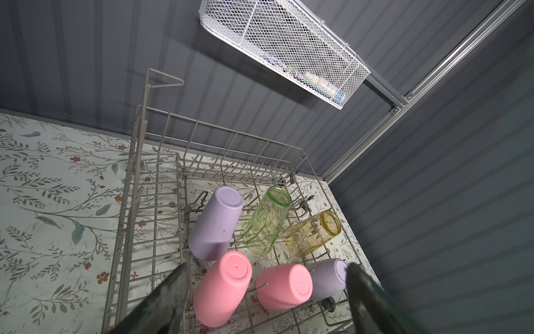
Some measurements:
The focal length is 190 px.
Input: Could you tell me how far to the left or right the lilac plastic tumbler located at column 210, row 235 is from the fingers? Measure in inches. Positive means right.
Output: -4.2
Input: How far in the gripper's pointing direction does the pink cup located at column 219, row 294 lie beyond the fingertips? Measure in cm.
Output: 11.2
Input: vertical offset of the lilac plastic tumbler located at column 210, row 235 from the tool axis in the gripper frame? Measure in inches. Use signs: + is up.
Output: -7.0
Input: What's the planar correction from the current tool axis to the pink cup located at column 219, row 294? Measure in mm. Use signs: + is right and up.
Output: [-73, -206]
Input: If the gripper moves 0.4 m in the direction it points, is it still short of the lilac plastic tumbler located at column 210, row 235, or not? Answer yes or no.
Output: No
